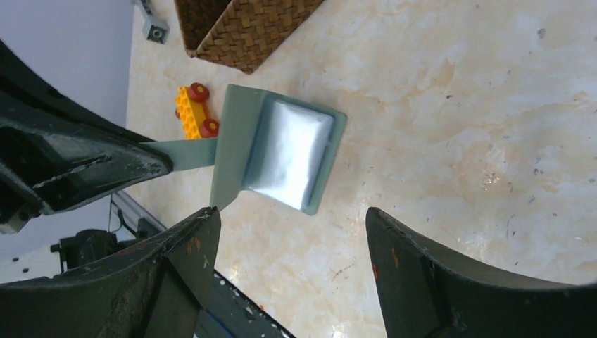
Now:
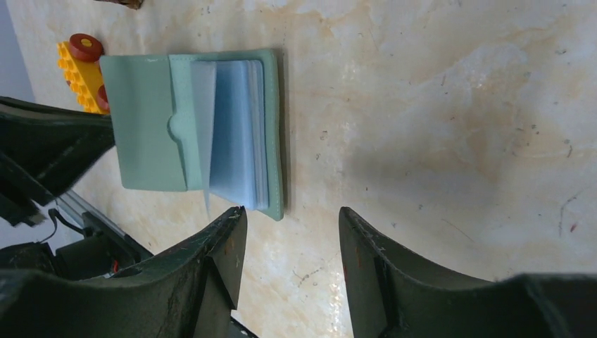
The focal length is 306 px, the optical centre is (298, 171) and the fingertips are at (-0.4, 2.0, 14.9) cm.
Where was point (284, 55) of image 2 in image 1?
[351, 118]
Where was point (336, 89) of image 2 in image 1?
[383, 142]
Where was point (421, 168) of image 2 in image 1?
[430, 195]
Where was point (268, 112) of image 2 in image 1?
[331, 151]
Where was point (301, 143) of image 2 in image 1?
[353, 174]
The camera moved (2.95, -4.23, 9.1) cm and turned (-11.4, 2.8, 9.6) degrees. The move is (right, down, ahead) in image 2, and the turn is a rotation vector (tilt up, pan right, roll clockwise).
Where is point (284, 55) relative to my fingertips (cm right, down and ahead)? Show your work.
Match in image 1: (351, 118)
Lens distortion: small
With the camera's turn undone = (351, 118) rotated by (11.4, -2.8, -9.6) degrees = (323, 46)
Shift in x = 323 - 284 = 39 px
Pixels from centre = 323 - 298 = 25 px
Depth = (focal length × move right - pixels from centre × move ahead) / shift = (306 × 2.95 - 25 × 9.1) / 39 = (902.7 - 227.5) / 39 = 675.2 / 39 = 17.3 cm
Right of the camera = (x - centre x) × depth / focal length = (284 - 298) × 17.3 / 306 = -0.8 cm
Down from the camera = (y - centre y) × depth / focal length = (55 - 171) × 17.3 / 306 = -6.6 cm
From the fingertips = (right, down, depth) - fingertips = (-0.8, -6.6, 17.3) - (-0.4, 2.0, 14.9) = (-0.4, -8.6, 2.4) cm
If I closed now, would that point be between the fingertips? no
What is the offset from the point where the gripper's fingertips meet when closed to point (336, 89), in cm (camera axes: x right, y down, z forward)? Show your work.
Match in image 1: (383, 142)
Lens distortion: small
With the camera's turn undone = (383, 142) rotated by (11.4, -2.8, -9.6) degrees = (359, 66)
Shift in x = 359 - 336 = 23 px
Pixels from centre = 359 - 298 = 61 px
Depth = (focal length × move right - pixels from centre × move ahead) / shift = (306 × 2.95 - 61 × 9.1) / 23 = (902.7 - 555.1) / 23 = 347.6 / 23 = 15.1 cm
Right of the camera = (x - centre x) × depth / focal length = (336 - 298) × 15.1 / 306 = 1.9 cm
Down from the camera = (y - centre y) × depth / focal length = (89 - 171) × 15.1 / 306 = -4.0 cm
From the fingertips = (right, down, depth) - fingertips = (1.9, -4.0, 15.1) - (-0.4, 2.0, 14.9) = (2.3, -6.0, 0.2) cm
If I closed now, would that point be between the fingertips? no
